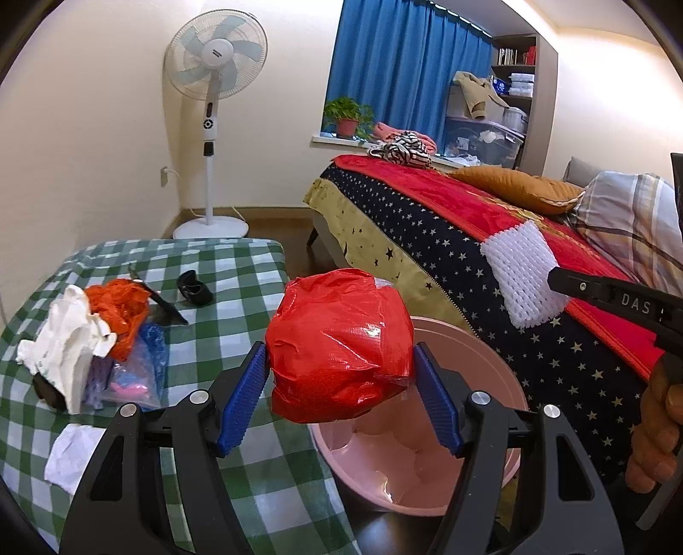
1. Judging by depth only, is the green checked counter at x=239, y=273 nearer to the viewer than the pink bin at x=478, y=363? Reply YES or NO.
NO.
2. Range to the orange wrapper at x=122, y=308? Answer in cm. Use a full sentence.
The orange wrapper at x=122, y=308 sits 18.5 cm from the camera.
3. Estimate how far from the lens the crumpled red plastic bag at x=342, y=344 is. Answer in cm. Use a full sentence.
From the viewpoint of this photo, the crumpled red plastic bag at x=342, y=344 is 10.5 cm away.
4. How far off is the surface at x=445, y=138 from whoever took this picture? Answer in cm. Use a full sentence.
The estimated depth of the surface at x=445, y=138 from the camera is 214.9 cm.
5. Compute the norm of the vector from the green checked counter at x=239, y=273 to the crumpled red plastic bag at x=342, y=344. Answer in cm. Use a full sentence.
The segment joining the green checked counter at x=239, y=273 and the crumpled red plastic bag at x=342, y=344 has a length of 30.2 cm.
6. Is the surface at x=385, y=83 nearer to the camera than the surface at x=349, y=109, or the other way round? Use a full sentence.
Looking at the surface at x=349, y=109 and the surface at x=385, y=83, what sits nearer the lens is the surface at x=349, y=109.
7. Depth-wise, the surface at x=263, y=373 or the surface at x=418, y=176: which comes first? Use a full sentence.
Of the surface at x=263, y=373 and the surface at x=418, y=176, the lower depth value goes to the surface at x=263, y=373.
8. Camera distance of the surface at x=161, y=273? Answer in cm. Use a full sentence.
The z-distance from the camera to the surface at x=161, y=273 is 34.3 cm.
